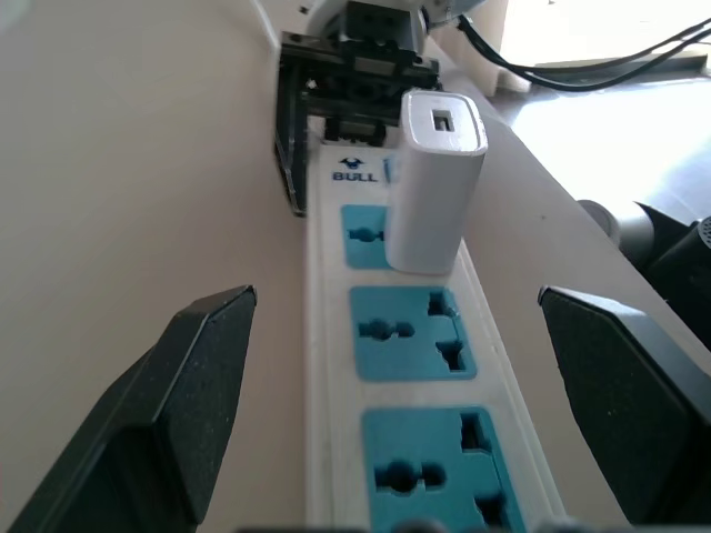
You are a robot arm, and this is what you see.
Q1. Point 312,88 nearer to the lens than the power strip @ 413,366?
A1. Nope

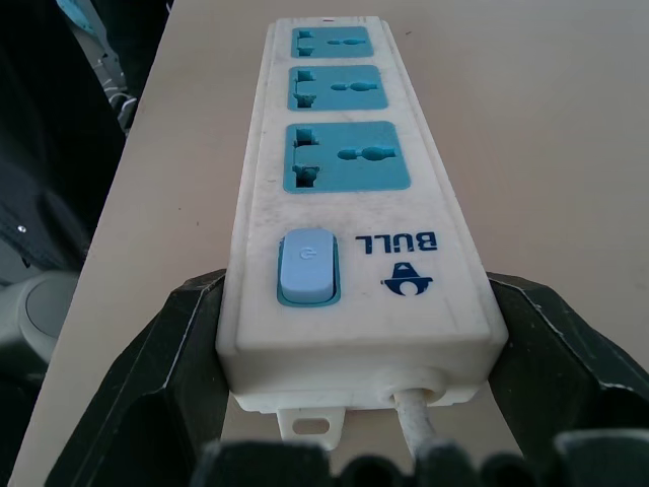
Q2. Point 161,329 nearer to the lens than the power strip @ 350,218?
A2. Yep

